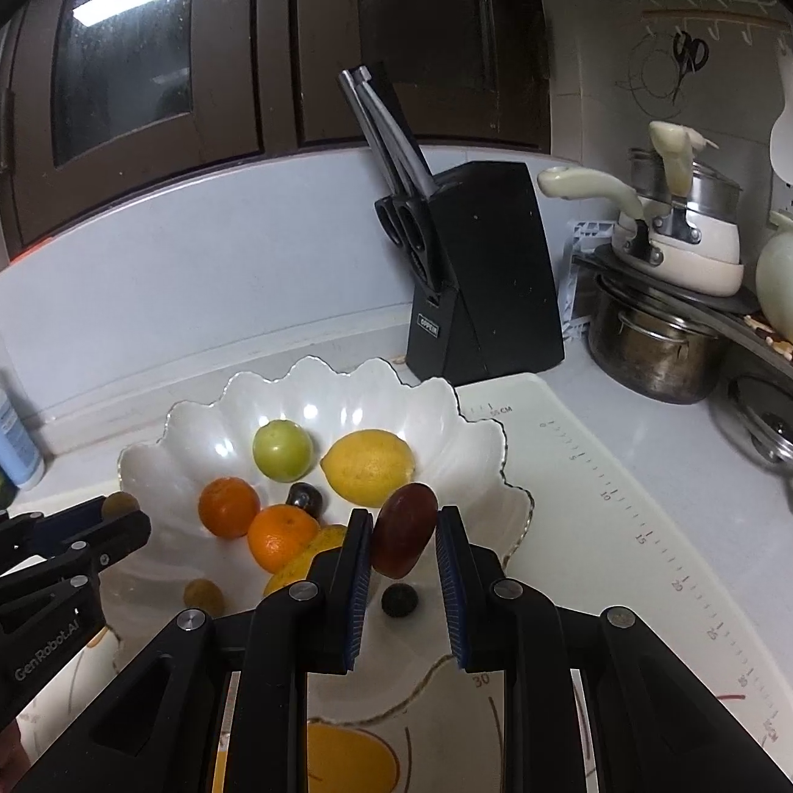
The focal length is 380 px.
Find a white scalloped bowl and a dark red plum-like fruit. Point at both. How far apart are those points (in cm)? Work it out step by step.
White scalloped bowl: pixel (179, 446), depth ≈ 27.3 cm
Dark red plum-like fruit: pixel (404, 537), depth ≈ 11.6 cm
Gap across the image ≈ 18.7 cm
Depth gap = 27.3 − 11.6 = 15.7 cm
Straight-line distance = √(gap across the image² + depth gap²) = √(18.7² + 15.7²) = 24.4 cm
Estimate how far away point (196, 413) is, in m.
0.286
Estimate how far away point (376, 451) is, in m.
0.245
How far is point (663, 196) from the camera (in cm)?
27.1
